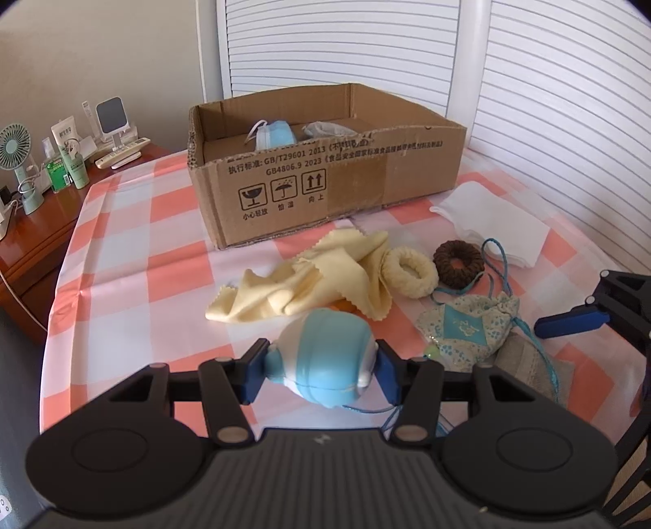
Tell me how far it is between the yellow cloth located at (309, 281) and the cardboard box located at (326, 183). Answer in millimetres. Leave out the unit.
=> 92
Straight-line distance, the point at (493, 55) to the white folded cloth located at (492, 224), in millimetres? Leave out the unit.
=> 312
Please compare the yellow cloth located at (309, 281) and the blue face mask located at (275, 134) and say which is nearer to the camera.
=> yellow cloth
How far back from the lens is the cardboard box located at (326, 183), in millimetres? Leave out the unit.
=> 235
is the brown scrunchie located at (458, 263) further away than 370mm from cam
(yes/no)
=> no
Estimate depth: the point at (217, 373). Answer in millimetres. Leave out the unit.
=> 92
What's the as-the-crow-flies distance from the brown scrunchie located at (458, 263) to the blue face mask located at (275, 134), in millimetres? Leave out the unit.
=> 241
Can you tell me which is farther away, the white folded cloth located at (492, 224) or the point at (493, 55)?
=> point at (493, 55)
